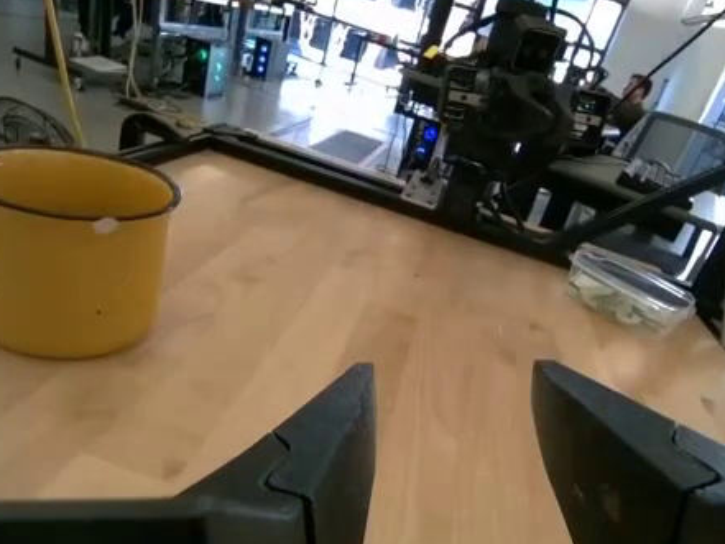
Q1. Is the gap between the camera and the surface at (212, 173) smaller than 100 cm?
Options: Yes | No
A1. Yes

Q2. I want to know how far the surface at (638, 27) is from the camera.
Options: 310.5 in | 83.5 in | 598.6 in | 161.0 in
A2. 161.0 in

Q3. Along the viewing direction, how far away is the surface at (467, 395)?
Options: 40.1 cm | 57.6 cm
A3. 40.1 cm

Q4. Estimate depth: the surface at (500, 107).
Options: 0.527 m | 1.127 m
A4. 0.527 m

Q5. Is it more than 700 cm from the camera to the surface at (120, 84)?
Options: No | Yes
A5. No

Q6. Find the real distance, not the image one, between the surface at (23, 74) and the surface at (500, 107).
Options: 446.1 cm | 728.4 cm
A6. 446.1 cm

